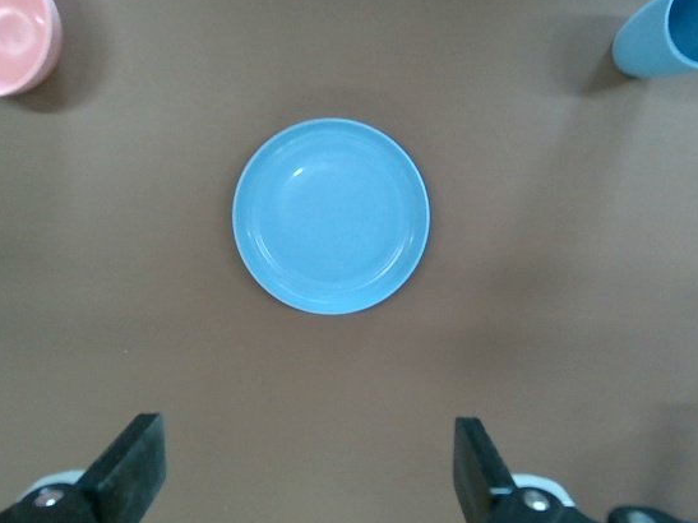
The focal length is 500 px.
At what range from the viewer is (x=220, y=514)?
0.589 m

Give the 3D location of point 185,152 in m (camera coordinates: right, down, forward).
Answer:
(-0.170, -0.113, 0.508)

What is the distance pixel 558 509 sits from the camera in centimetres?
10.2

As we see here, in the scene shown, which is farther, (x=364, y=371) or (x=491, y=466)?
(x=364, y=371)

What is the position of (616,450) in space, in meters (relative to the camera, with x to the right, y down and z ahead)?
(0.312, 0.221, 0.577)

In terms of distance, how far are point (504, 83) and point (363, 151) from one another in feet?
0.524

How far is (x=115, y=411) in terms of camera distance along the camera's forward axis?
562mm

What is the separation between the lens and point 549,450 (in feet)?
1.891

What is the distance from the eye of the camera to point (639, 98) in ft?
1.646

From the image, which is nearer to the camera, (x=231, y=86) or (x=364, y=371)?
(x=231, y=86)

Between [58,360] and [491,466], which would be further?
[58,360]

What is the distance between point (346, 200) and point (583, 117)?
0.852 ft

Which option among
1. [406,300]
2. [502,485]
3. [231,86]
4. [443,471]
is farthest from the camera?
[443,471]

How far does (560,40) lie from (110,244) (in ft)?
1.685

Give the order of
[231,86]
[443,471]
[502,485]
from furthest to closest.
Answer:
[443,471]
[231,86]
[502,485]

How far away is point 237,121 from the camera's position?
1.650 ft

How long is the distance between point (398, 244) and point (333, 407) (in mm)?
201

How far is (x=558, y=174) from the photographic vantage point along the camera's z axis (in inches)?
20.29

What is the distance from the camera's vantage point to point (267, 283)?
1.705ft

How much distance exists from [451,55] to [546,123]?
12.1 centimetres

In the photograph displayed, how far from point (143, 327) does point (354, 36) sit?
15.03 inches

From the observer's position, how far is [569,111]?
504 mm

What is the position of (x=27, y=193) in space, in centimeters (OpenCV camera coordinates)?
(-34.0, -7.2, 51.4)
